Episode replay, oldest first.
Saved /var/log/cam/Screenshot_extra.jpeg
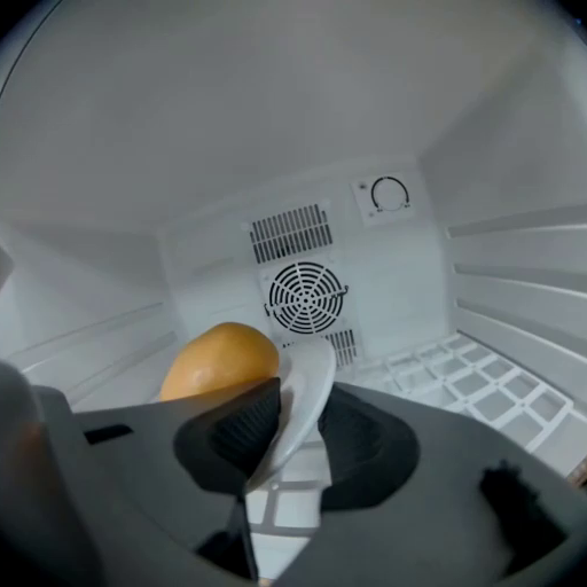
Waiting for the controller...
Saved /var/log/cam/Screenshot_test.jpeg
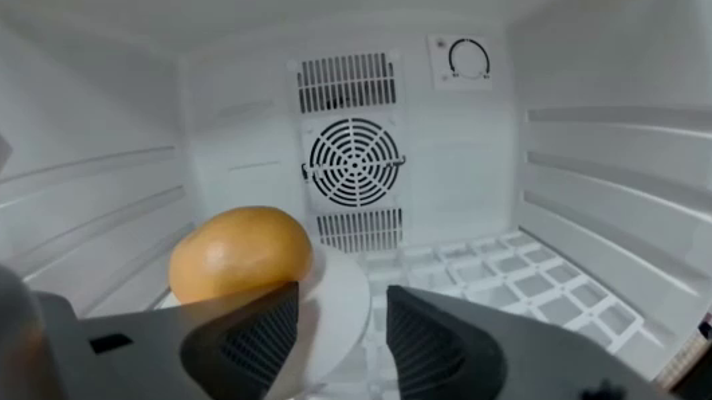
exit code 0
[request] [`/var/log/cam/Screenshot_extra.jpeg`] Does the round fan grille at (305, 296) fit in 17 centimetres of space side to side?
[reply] Yes.
